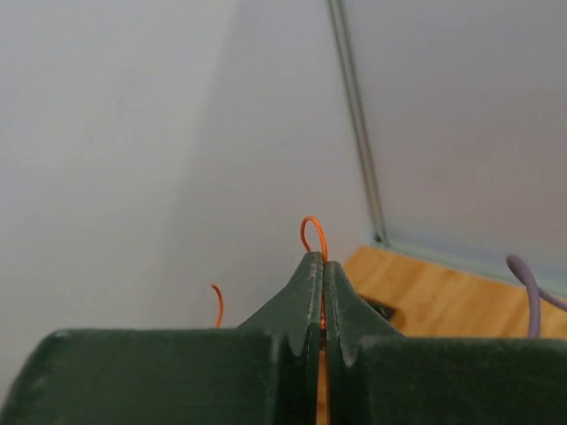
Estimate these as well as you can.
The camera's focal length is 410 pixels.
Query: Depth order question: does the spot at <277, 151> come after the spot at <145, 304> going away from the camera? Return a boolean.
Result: true
